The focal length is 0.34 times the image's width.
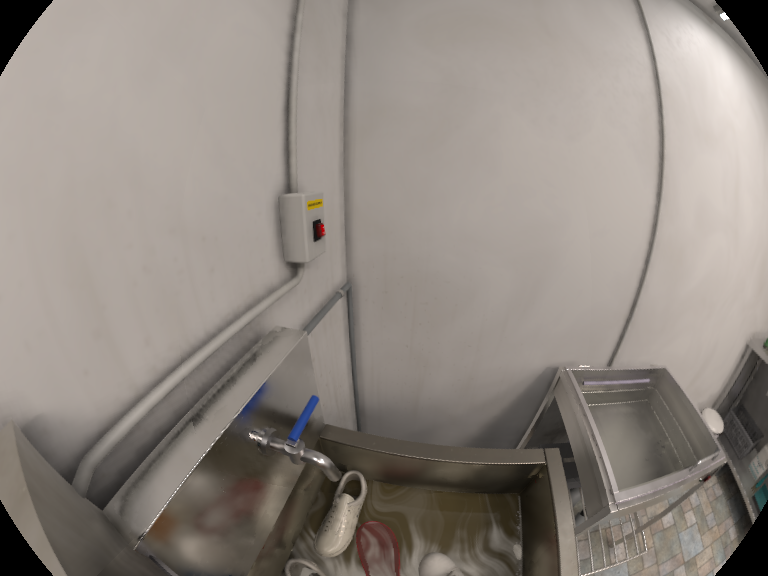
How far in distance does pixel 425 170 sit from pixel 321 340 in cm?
58.9

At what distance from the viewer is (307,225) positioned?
19.20 inches

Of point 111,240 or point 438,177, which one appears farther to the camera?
point 438,177

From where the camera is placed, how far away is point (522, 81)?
536mm

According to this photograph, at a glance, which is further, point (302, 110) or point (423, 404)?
point (423, 404)

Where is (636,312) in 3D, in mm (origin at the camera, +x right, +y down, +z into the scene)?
(989, 96, 696)

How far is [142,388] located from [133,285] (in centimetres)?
12.6

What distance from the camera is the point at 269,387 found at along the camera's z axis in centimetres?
34.1

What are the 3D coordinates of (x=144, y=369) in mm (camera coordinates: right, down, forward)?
(-290, 99, 216)

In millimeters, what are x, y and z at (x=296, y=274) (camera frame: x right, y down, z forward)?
(-194, -30, 565)

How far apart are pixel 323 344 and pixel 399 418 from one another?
64.4 cm

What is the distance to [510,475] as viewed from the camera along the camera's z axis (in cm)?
45.1

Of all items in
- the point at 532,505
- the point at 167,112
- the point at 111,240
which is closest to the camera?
the point at 111,240

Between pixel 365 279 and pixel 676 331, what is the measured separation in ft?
4.716

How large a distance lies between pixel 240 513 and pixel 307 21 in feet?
3.181

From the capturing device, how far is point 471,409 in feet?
3.403

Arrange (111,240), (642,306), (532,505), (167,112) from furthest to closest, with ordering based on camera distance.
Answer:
(642,306), (532,505), (167,112), (111,240)

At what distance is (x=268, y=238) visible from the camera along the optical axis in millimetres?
464

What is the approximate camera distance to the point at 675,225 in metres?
0.528

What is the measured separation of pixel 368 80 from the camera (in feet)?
2.092

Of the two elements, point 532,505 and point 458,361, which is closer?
point 532,505

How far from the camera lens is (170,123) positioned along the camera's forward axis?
0.204 metres

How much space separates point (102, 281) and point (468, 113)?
0.865 meters
